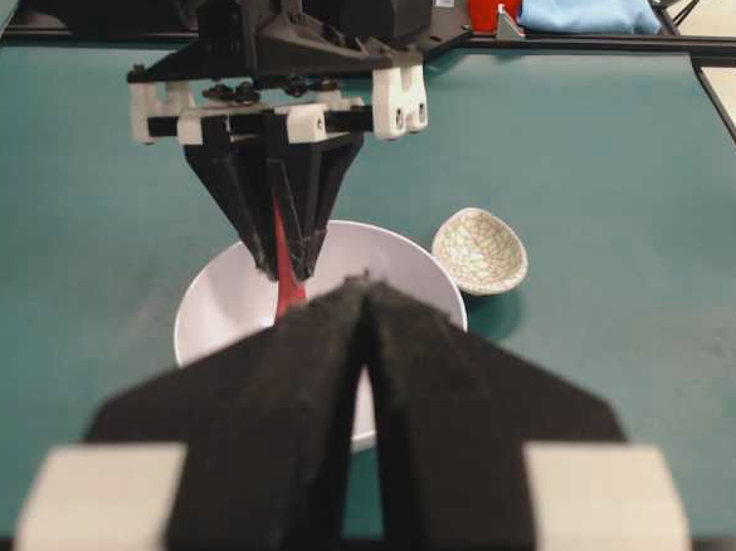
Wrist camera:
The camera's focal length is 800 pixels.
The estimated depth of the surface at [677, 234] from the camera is 52.6 cm.
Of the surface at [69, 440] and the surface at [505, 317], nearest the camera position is the surface at [69, 440].
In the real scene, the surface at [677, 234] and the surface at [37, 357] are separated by 40.0 cm, point to point.
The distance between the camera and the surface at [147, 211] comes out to 53.1 cm.
